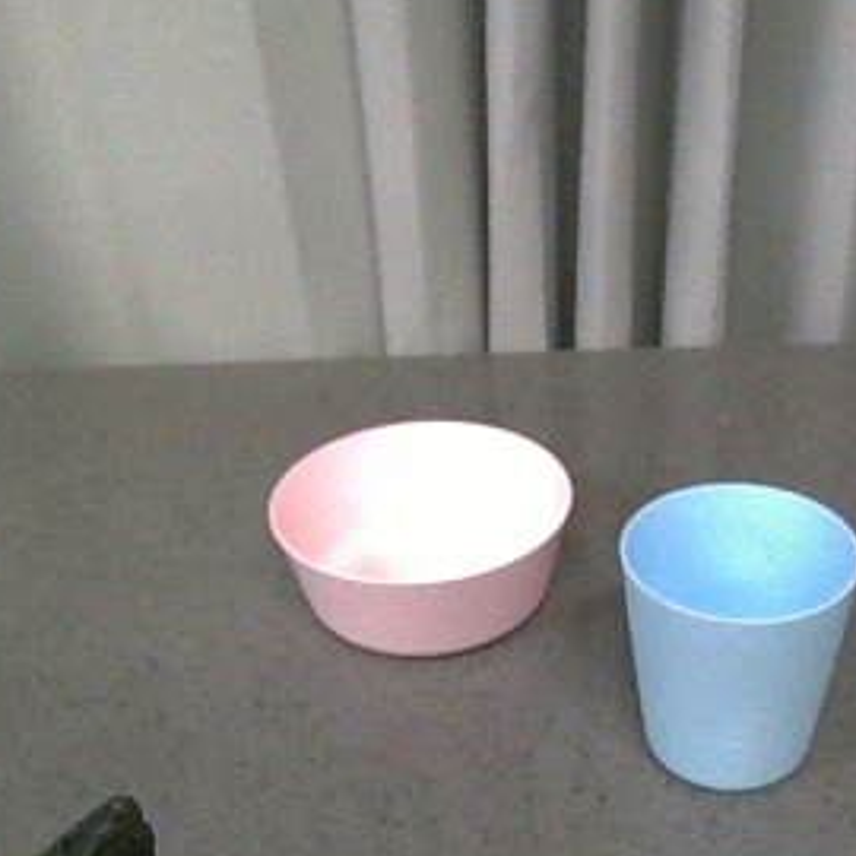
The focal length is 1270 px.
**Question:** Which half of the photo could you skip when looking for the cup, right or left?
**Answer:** left

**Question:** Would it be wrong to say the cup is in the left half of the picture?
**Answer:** yes

